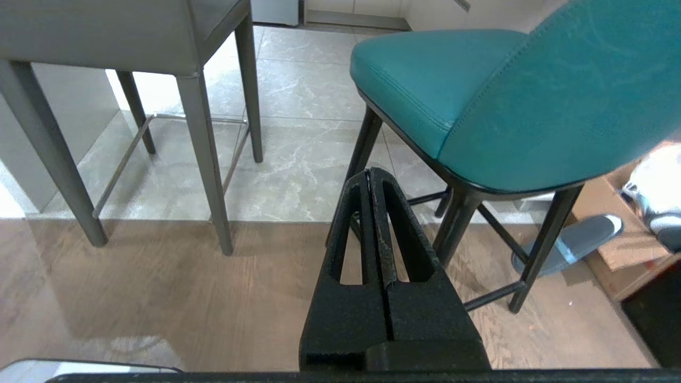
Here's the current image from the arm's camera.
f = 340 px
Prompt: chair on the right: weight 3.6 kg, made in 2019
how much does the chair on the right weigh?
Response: 3.6 kg

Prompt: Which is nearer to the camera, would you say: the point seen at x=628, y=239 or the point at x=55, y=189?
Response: The point seen at x=628, y=239

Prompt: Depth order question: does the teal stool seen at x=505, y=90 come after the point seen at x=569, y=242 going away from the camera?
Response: No

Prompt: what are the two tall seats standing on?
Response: they're standing on the floor, near where the wood-look part meets the tiles.

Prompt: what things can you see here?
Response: there are two tall chairs, a slipper, a tan wooden-looking piece on the right, a tiled and wood-look floor, and the black gripper.

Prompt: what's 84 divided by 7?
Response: 12

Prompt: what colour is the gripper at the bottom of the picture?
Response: the gripper is black.

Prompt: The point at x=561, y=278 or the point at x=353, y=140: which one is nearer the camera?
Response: The point at x=561, y=278

